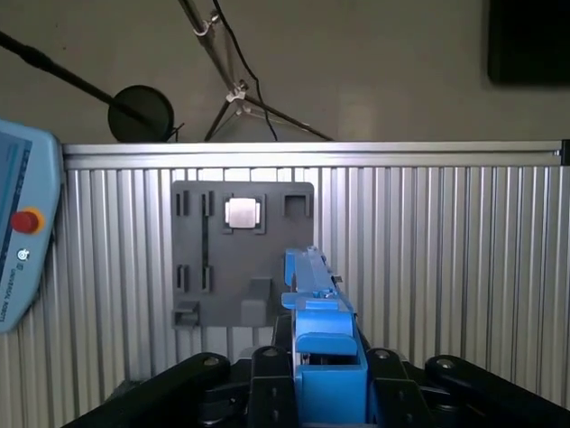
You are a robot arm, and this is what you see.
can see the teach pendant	true
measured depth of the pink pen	not found
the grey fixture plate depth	20.5 inches
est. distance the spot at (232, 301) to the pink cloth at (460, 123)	no pink cloth visible
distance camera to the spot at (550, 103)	53.2 inches
